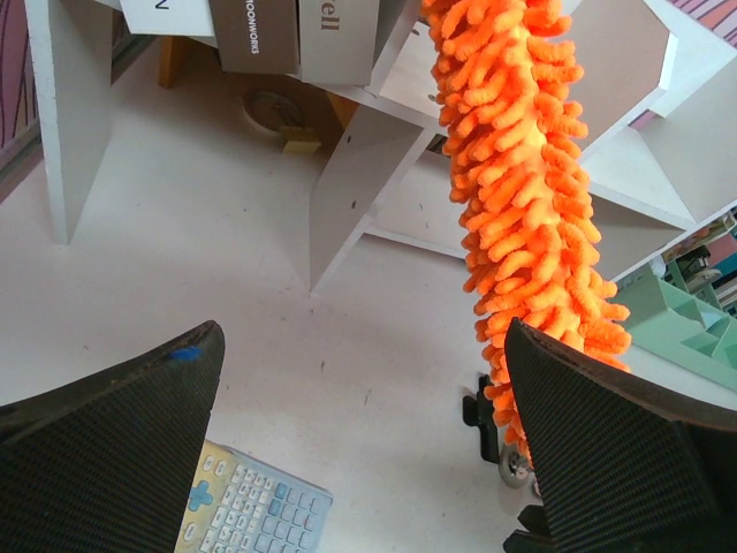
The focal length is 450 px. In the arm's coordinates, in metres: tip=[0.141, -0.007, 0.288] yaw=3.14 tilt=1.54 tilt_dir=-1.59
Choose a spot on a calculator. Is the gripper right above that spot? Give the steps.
Calculator: at (247, 507)
Where the gripper would land: (211, 496)
Gap right in the image ~ 0.027 m
Gap up in the image ~ -0.005 m
Image right, in the arm's axes = (cos(yaw), sin(yaw)) = (cos(3.14), sin(3.14)) = (-1.000, 0.002)
Image up, in the arm's axes = (-sin(yaw), cos(yaw)) = (-0.002, -1.000)
Move = gap right * image right + gap up * image up = 0.027 * (-1.000, 0.002) + (-0.005) * (-0.002, -1.000) = (-0.027, 0.005) m
Target = tip + move = (0.141, -0.007) + (-0.027, 0.005) = (0.114, -0.002) m
Length of the move = sqrt((-0.027)**2 + 0.005**2) = 0.027 m
Lined up (within 0.02 m)? 0.027 >= 0.02, so no
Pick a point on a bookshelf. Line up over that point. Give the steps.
Bookshelf: at (669, 68)
Where the gripper would land: (211, 496)
Gap right in the image ~ 0.209 m
Gap up in the image ~ 0.233 m
Image right, in the arm's axes = (cos(yaw), sin(yaw)) = (cos(3.14), sin(3.14)) = (-1.000, 0.002)
Image up, in the arm's axes = (-sin(yaw), cos(yaw)) = (-0.002, -1.000)
Move = gap right * image right + gap up * image up = 0.209 * (-1.000, 0.002) + 0.233 * (-0.002, -1.000) = (-0.209, -0.233) m
Target = tip + move = (0.141, -0.007) + (-0.209, -0.233) = (-0.068, -0.240) m
Length of the move = sqrt((-0.209)**2 + (-0.233)**2) = 0.313 m
Lined up already (within 0.02 m)? 0.313 >= 0.02, so no
